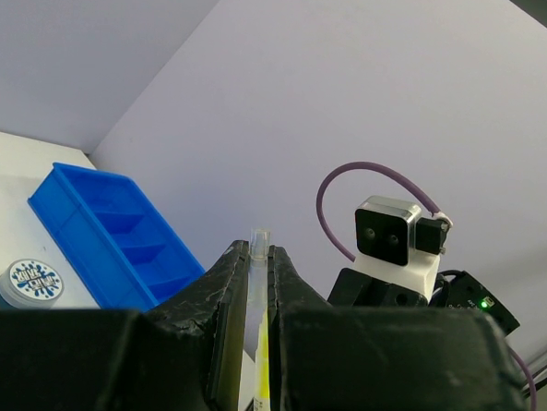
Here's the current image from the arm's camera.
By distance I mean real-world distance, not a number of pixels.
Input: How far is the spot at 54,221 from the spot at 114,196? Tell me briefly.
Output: About 0.186 meters.
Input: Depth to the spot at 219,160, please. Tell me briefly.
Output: The spot at 219,160 sits about 0.841 meters away.
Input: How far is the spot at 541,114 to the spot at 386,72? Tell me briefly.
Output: Around 0.297 meters, point to point.
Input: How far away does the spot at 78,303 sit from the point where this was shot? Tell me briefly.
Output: Roughly 0.522 meters.
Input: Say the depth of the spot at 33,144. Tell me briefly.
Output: Roughly 0.751 meters.
